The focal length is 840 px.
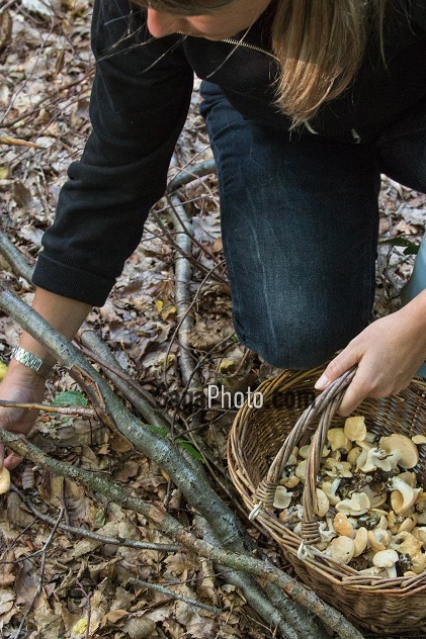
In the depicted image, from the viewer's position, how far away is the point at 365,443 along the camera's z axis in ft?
8.23

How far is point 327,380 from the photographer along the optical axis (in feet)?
6.92

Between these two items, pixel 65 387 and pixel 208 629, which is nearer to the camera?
pixel 208 629

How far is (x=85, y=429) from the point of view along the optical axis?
2602mm

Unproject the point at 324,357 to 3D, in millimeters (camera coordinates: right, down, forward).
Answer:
(333, 116, 2508)

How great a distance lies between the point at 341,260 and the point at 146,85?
77cm

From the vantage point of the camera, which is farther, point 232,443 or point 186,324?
point 186,324

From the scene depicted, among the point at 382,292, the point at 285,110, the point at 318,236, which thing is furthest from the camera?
the point at 382,292

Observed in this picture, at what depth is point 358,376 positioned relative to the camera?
2028 millimetres

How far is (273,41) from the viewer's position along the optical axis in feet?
6.20

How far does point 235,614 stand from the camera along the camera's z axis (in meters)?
2.23

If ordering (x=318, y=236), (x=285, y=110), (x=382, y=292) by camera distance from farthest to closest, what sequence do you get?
(x=382, y=292)
(x=318, y=236)
(x=285, y=110)

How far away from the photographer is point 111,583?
7.59 ft

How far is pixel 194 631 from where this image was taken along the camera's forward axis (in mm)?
2199

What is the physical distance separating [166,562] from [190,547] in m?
0.25

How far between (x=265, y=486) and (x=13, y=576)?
0.79m

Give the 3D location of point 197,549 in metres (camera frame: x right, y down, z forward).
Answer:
(-0.04, 0.59, 2.10)

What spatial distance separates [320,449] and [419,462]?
2.23 feet

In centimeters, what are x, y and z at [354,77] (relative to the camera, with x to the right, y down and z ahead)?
(35, -59, 212)

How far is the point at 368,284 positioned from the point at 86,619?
4.18ft

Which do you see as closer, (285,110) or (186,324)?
(285,110)

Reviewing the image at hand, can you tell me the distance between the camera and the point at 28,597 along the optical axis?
2275 mm

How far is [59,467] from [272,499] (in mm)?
572
